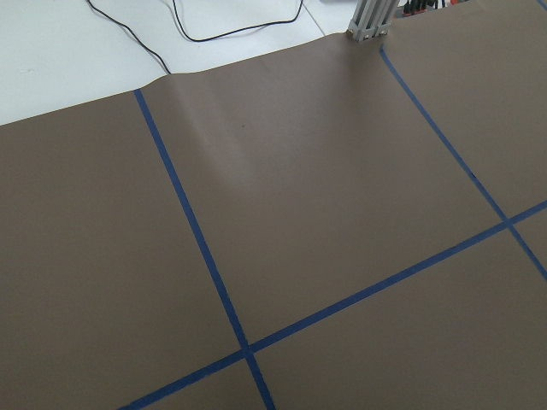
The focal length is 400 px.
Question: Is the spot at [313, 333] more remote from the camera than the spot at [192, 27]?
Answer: no

